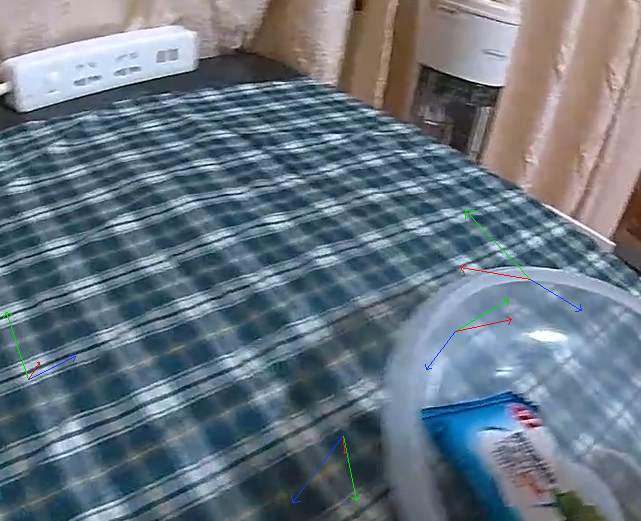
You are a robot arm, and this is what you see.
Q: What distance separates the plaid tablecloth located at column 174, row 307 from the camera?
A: Close to 9.6 inches.
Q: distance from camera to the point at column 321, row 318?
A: Depth: 10.0 inches.
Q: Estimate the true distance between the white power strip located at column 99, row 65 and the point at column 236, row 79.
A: 5.0 inches or so.
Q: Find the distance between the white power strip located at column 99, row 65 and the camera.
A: Looks like 17.8 inches.
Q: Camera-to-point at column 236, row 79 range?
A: The point at column 236, row 79 sits about 20.4 inches away.
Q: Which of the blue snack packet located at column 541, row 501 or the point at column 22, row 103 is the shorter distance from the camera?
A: The blue snack packet located at column 541, row 501 is nearer the lens.
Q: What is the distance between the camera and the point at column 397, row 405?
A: 7.0 inches or so.
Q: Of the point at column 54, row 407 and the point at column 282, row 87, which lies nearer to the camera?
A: The point at column 54, row 407 is closest.
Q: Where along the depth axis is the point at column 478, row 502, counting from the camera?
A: The depth is 6.8 inches.
